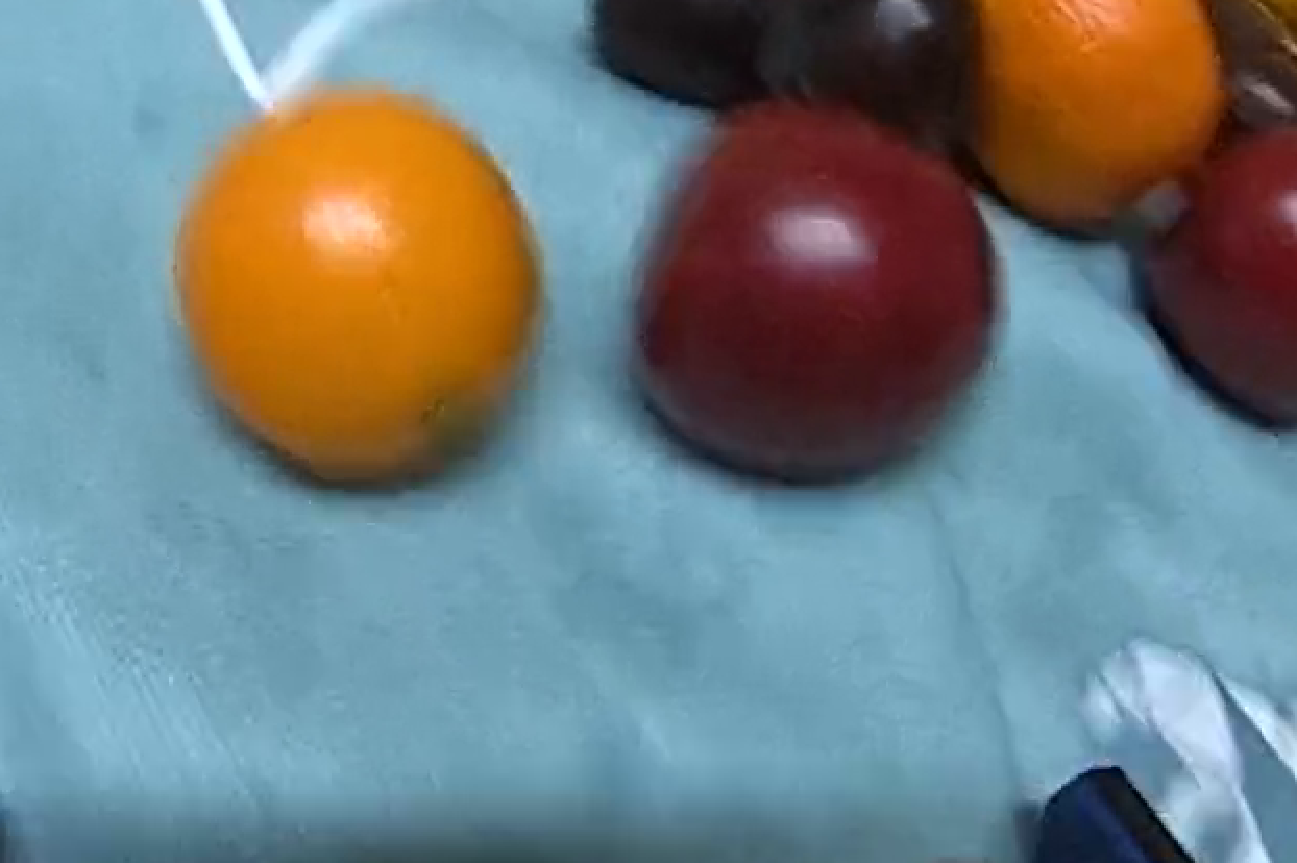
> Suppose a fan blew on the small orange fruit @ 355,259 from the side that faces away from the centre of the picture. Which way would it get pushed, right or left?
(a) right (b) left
(a)
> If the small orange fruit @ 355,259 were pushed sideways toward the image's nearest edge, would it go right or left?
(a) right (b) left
(b)
